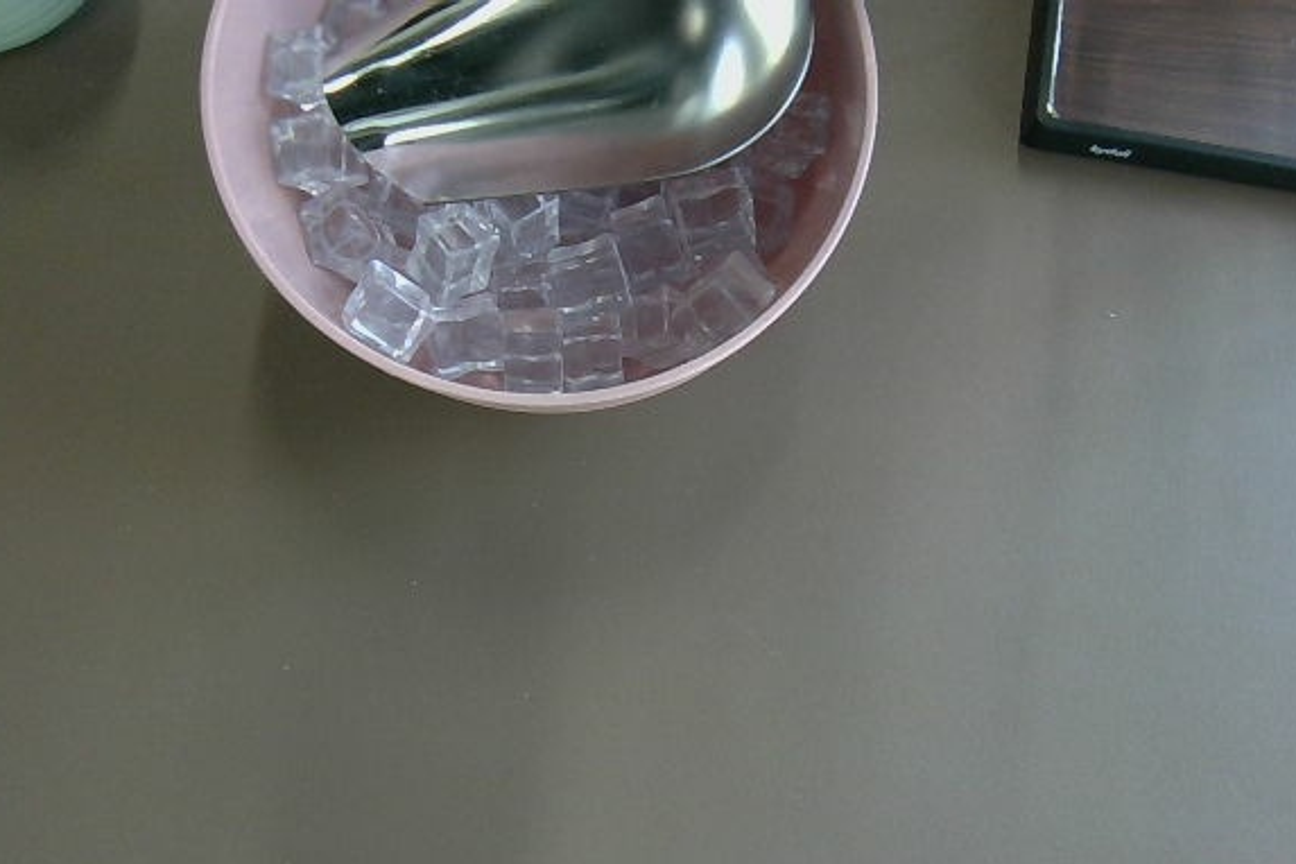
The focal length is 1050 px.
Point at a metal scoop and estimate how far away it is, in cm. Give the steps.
Location: (469, 100)
Edges: (329, 100), (790, 100)
Apparent size = 790 - 329 = 461 px
True size ~ 14.2 cm
Depth = focal length * true size / apparent size = 1050 * 14.2 / 461 = 32.3 cm
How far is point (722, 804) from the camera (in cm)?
37.7
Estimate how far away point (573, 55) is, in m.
0.31
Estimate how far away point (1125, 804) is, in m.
0.38
